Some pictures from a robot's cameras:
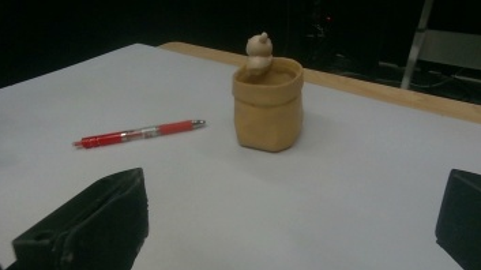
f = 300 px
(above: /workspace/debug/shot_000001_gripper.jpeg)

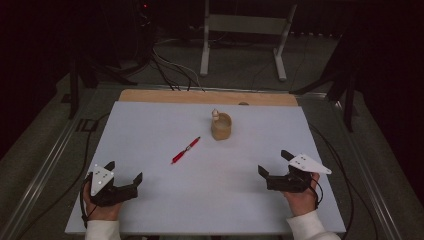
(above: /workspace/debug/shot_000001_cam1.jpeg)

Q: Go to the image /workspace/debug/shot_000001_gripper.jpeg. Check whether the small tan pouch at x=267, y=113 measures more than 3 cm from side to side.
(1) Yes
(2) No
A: (1) Yes
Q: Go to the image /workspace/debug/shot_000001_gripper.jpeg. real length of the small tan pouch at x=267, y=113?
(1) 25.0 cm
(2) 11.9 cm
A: (2) 11.9 cm
